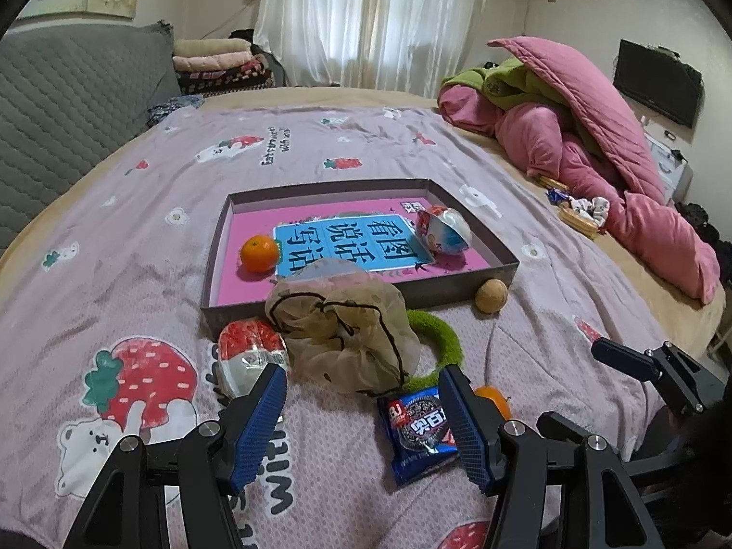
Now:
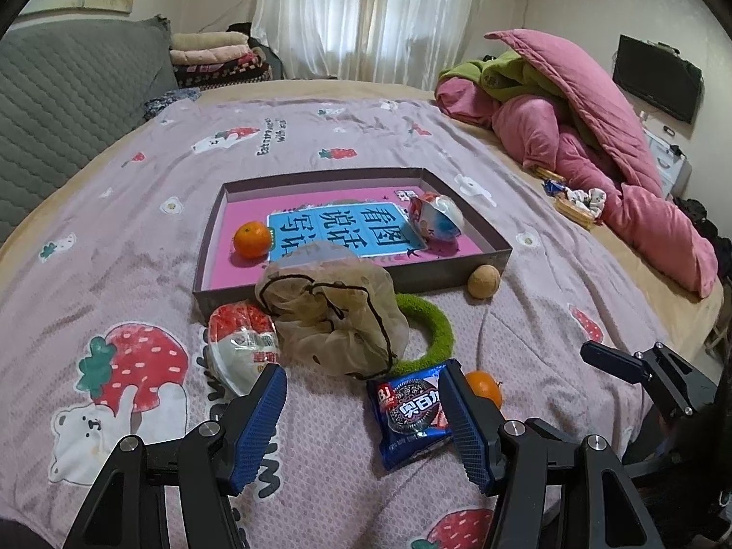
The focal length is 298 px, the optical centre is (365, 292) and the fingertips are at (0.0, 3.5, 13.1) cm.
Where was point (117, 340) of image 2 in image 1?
[124, 355]
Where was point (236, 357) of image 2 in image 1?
[248, 377]
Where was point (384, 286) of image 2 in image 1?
[395, 303]
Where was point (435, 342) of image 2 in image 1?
[444, 358]
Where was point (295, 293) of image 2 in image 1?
[305, 311]
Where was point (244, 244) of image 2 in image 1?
[251, 258]
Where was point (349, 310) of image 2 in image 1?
[359, 328]
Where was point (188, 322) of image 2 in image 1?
[196, 337]
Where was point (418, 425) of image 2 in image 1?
[429, 442]
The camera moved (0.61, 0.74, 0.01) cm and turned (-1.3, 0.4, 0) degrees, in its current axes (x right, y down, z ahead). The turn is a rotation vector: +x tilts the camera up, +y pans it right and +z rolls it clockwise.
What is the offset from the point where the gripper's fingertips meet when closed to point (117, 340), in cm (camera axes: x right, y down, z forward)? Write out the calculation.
Same point in image 1: (124, 355)
Lens distortion: too large to triangulate
Estimated depth ≈ 18.8 cm
Right of the camera ≈ -21.4 cm
Down from the camera ≈ 4.2 cm
From the fingertips = (right, down, depth) - fingertips = (-21.4, 4.2, 18.8) - (0.0, 3.5, 13.1) = (-21.4, 0.7, 5.7) cm
Would closing now pinch that exact spot? no
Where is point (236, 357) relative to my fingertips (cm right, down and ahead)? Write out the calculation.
Same point in image 1: (248, 377)
Lens distortion: too large to triangulate
Estimated depth ≈ 16.8 cm
Right of the camera ≈ -7.9 cm
Down from the camera ≈ 4.0 cm
From the fingertips = (right, down, depth) - fingertips = (-7.9, 4.0, 16.8) - (0.0, 3.5, 13.1) = (-7.9, 0.5, 3.7) cm
Would closing now pinch that exact spot? no
